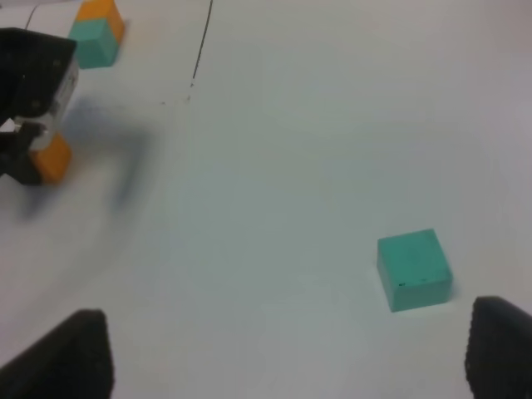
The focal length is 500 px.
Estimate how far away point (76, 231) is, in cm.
45.2
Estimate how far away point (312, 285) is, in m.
0.388
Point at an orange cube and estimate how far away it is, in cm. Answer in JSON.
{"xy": [52, 159], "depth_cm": 48.7}
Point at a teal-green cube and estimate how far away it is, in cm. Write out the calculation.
Pixel: (413, 269)
Endpoints: (407, 234), (422, 307)
Span in the image = √((422 − 407)² + (307 − 234)²) = 75 px
Physical span ≈ 5.3 cm
Depth = focal length × physical span ÷ span in the image = 500 × 5.3 ÷ 75 = 35.3 cm
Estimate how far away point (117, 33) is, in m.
0.628
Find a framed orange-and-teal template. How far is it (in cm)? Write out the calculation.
Pixel: (96, 34)
Endpoints: (68, 34), (123, 34)
Span in the image = 123 − 68 = 55 px
Physical span ≈ 6.9 cm
Depth = focal length × physical span ÷ span in the image = 500 × 6.9 ÷ 55 = 62.7 cm
